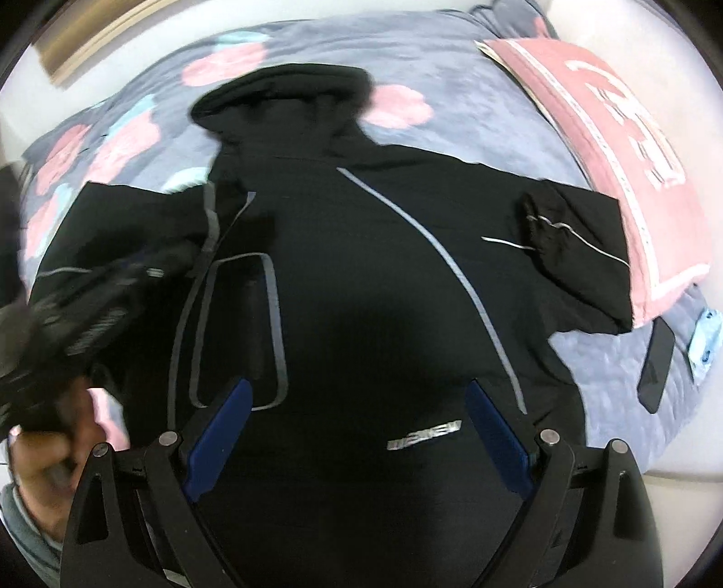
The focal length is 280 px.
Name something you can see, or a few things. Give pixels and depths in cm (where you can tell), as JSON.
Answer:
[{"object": "flowered bedspread", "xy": [457, 66]}, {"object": "pink pillow", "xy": [626, 148]}, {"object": "jacket", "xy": [362, 280], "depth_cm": 30.5}]

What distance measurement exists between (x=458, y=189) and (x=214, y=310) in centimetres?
34.2

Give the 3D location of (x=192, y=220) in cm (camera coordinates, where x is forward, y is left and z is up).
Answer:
(18.4, 13.2, 5.8)

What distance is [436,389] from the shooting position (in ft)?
0.896

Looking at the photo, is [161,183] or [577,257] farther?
[161,183]

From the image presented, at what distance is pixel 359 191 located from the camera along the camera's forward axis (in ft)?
1.091

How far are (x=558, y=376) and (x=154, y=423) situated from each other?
1.602 feet

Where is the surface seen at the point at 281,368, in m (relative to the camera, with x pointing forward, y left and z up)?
(0.278, 0.084, -0.078)

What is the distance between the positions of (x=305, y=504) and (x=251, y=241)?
309 mm

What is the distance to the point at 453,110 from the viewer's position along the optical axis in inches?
15.59

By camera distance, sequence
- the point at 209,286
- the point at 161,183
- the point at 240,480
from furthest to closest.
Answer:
1. the point at 161,183
2. the point at 209,286
3. the point at 240,480

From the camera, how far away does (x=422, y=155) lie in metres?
0.349

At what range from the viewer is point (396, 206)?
32.8 cm

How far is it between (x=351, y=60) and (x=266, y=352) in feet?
1.893

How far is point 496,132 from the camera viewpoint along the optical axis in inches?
15.18

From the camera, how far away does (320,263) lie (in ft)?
1.015

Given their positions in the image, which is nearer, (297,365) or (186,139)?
(297,365)

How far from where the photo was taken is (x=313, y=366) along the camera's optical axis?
0.279 m
